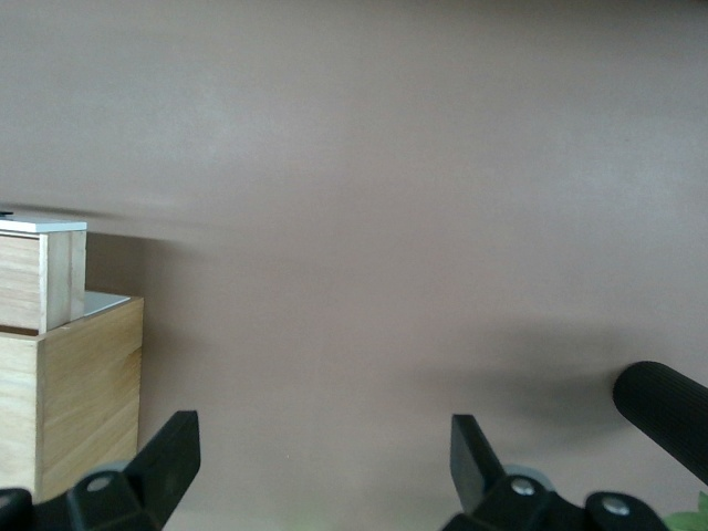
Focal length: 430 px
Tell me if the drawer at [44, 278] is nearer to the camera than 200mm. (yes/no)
No

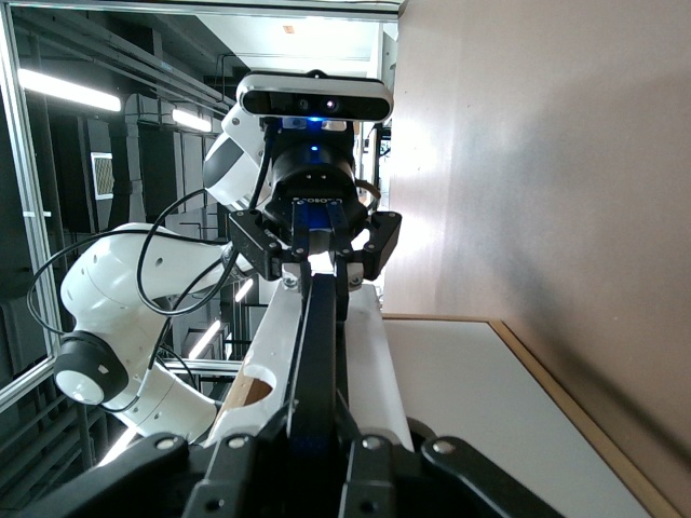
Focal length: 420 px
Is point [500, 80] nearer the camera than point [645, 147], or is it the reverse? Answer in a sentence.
Point [645, 147] is closer.

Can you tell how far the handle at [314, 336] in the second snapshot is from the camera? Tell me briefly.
Somewhere near 164mm.

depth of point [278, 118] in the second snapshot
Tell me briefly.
Estimated at 282mm.

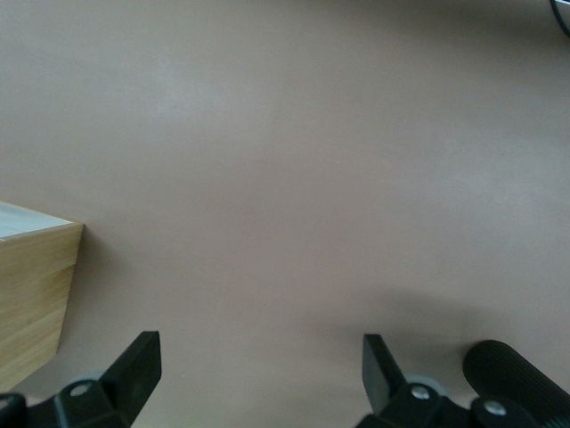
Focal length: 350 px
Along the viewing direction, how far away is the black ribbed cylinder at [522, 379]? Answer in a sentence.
That's 469mm.

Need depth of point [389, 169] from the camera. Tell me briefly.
Roughly 559mm from the viewpoint.

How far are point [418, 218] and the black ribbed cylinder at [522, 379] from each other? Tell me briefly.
roughly 264mm

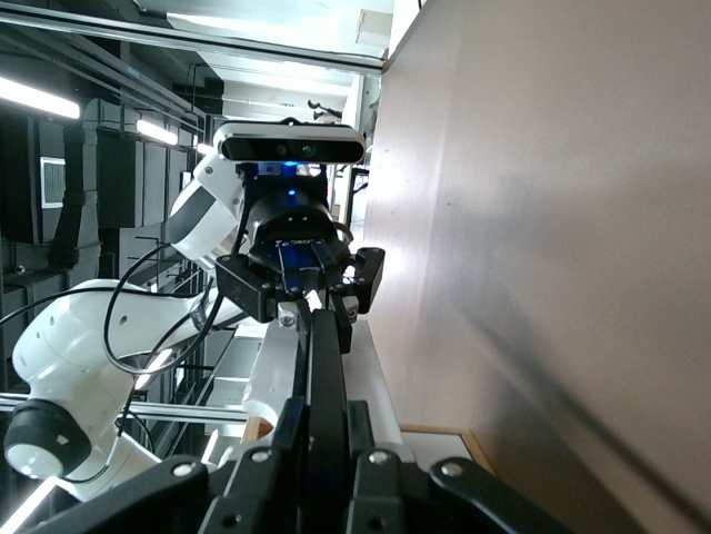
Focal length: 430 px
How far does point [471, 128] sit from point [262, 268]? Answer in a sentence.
The distance is about 273mm.

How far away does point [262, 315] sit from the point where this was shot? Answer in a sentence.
The depth is 301mm.

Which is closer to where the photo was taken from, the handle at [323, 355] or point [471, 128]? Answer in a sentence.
It's the handle at [323, 355].

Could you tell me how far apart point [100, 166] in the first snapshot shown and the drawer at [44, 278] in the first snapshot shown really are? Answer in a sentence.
It comes to 218mm.

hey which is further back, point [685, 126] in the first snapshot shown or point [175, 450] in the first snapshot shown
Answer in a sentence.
Point [685, 126] in the first snapshot shown is the farther one.

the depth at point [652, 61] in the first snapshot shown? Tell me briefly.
Around 552mm.

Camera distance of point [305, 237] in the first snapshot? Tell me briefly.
About 604mm.

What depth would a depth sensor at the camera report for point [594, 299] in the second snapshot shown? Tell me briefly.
About 226mm.

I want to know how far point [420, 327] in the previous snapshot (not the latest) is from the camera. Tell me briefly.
Looks like 589mm.

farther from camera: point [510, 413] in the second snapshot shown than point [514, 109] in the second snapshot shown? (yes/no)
No

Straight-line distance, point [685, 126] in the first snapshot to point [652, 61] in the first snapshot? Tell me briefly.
Estimated: 97mm.

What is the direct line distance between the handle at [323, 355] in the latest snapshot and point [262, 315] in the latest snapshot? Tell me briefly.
Somewhere around 125mm.

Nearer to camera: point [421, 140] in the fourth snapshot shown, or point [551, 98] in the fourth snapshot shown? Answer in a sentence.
The nearer one is point [551, 98] in the fourth snapshot shown.

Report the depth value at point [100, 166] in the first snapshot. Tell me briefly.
599mm from the camera.

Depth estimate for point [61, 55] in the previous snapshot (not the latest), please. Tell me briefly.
Around 562mm.

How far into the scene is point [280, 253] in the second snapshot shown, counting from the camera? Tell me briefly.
Looks like 240mm.

